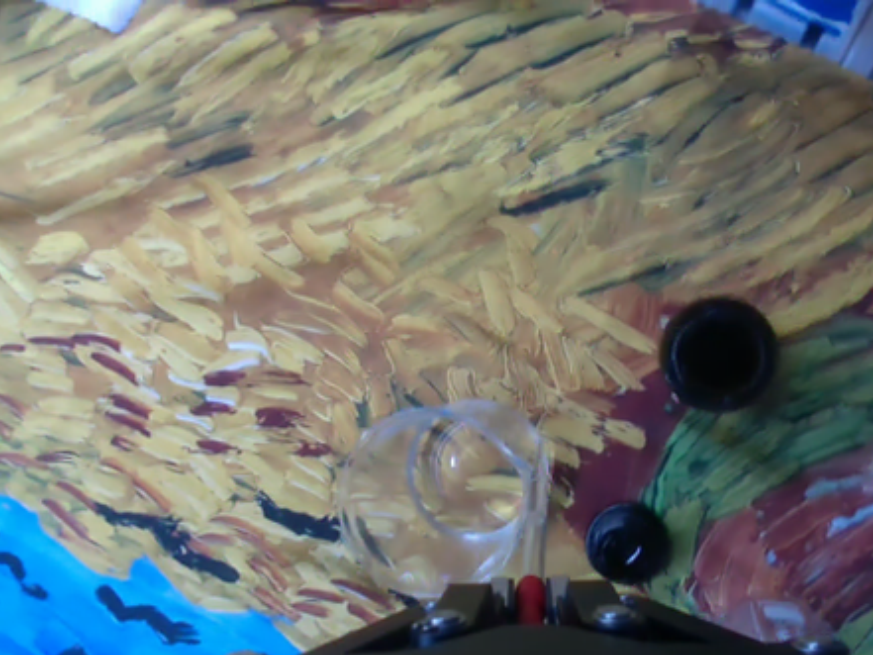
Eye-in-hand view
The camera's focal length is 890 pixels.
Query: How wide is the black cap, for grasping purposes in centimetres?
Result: about 4.6 cm
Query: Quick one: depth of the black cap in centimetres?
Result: about 47.4 cm
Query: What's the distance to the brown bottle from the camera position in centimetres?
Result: about 39.0 cm
